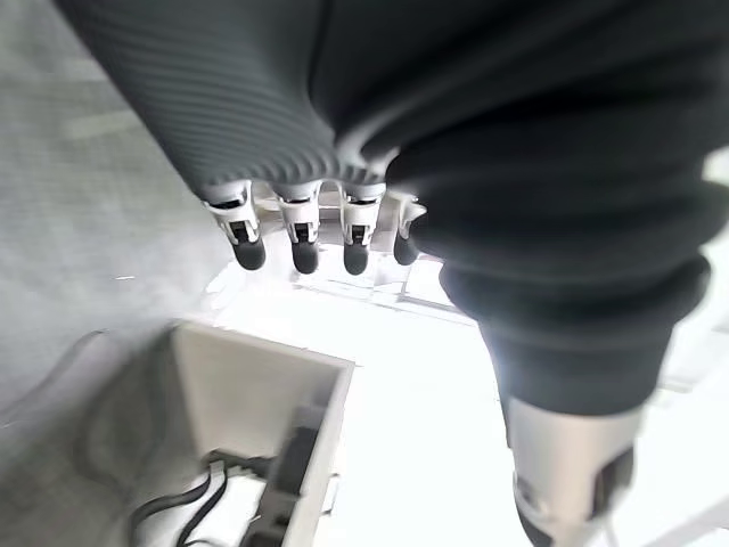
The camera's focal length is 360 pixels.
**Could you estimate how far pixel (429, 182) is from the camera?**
Approx. 7.2 cm

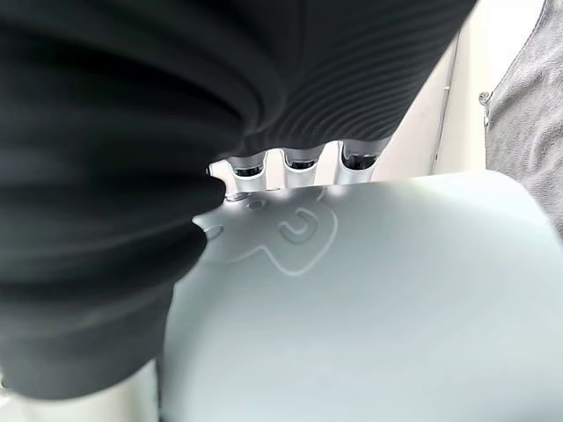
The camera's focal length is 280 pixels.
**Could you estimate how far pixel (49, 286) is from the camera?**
Approx. 5.4 cm

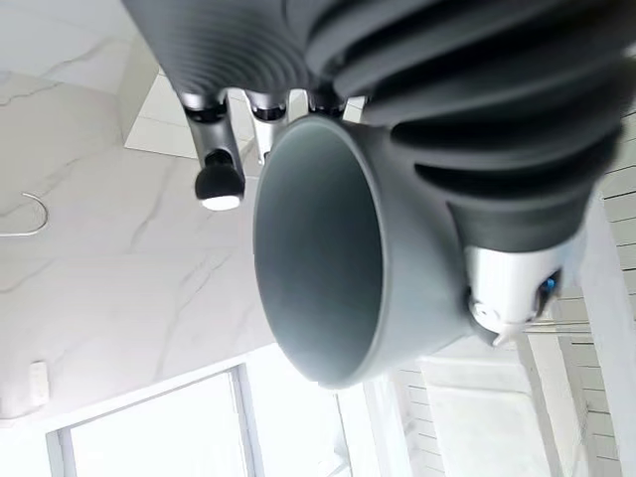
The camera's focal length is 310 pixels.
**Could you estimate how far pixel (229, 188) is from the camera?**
Approx. 13.7 cm

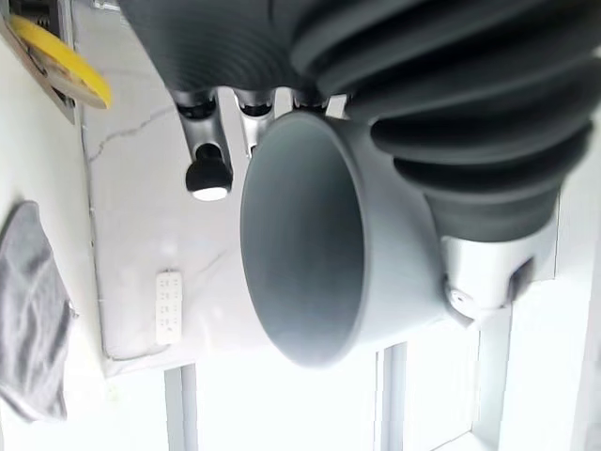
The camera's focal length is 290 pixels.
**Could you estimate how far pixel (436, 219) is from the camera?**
Approx. 7.8 cm

